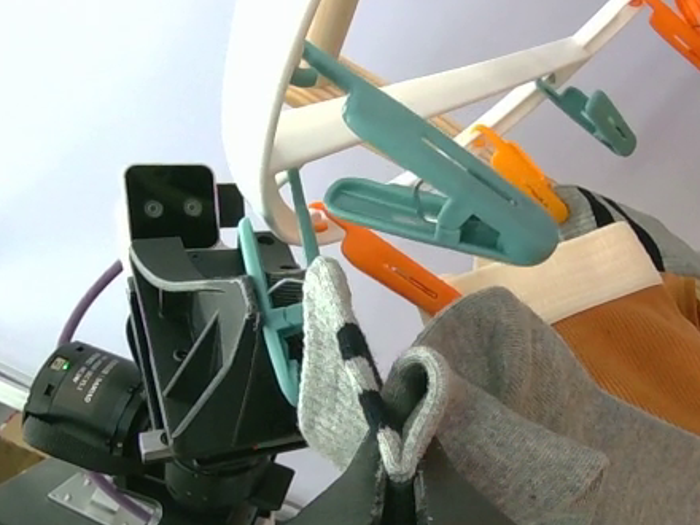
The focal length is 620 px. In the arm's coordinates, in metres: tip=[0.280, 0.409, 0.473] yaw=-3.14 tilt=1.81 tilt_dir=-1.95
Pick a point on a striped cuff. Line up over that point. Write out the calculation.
Striped cuff: at (334, 358)
Where the gripper would land: (405, 437)
Offset right in the image ≈ 0.012 m (as if seen from straight overhead; perspective puts the point's pixel left of the landing spot)
Offset up in the image ≈ -0.006 m (as if seen from straight overhead; perspective puts the point's pixel above the landing spot)
Image right, in the arm's axes = (cos(yaw), sin(yaw)) = (cos(-3.14), sin(-3.14)) = (-1.000, -0.002)
Image up, in the arm's axes = (-sin(yaw), cos(yaw)) = (0.002, -1.000)
Move = offset right * image right + offset up * image up = 0.012 * (-1.000, -0.002) + (-0.006) * (0.002, -1.000) = (-0.012, 0.006) m
Goal = tip + move = (0.280, 0.409) + (-0.012, 0.006) = (0.268, 0.415) m
Distance to move = sqrt((-0.012)^2 + 0.006^2) = 0.013 m
Lined up before the move (within 0.02 m)? 0.013 < 0.02, so yes
